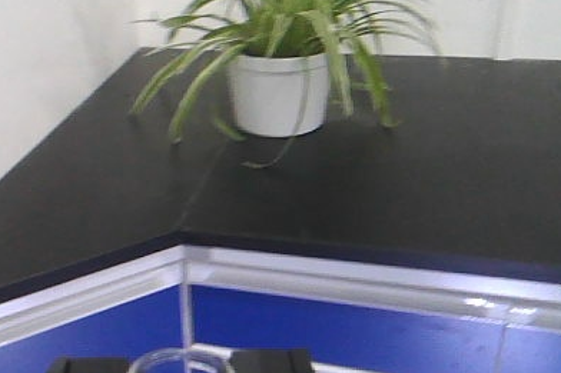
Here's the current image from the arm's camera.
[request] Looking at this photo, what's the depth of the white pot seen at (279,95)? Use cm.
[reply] 103.7 centimetres
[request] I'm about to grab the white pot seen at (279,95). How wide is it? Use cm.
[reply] 14.2 centimetres
